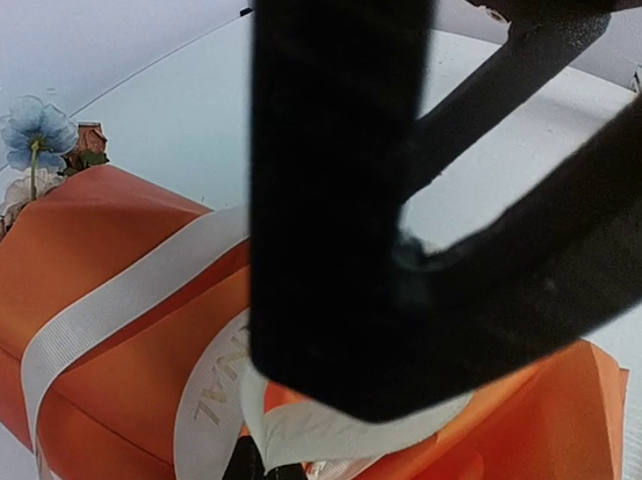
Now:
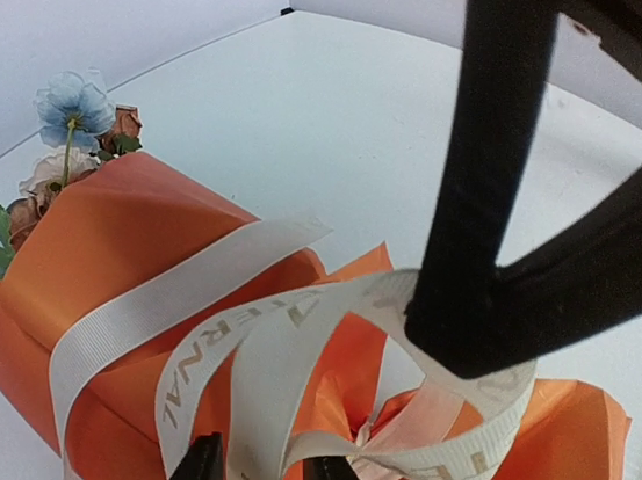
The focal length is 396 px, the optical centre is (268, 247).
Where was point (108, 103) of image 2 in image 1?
[69, 121]
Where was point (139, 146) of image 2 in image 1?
[106, 160]
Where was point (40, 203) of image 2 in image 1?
[6, 224]
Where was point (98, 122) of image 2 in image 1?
[61, 141]
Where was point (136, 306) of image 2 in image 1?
[96, 306]
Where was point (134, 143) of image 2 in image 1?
[99, 157]
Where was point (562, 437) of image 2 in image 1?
[552, 396]
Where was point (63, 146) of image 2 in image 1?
[29, 168]
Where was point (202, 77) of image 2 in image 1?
[166, 86]
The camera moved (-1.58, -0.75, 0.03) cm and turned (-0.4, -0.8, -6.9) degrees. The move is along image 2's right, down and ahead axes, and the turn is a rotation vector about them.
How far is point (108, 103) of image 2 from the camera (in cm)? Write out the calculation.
Same point in image 1: (69, 121)
Lens distortion: too large to triangulate
Estimated depth ≈ 26.2 cm
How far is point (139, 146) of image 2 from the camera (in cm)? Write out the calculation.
Same point in image 1: (106, 160)
Lens distortion: too large to triangulate
Estimated depth ≈ 30.1 cm
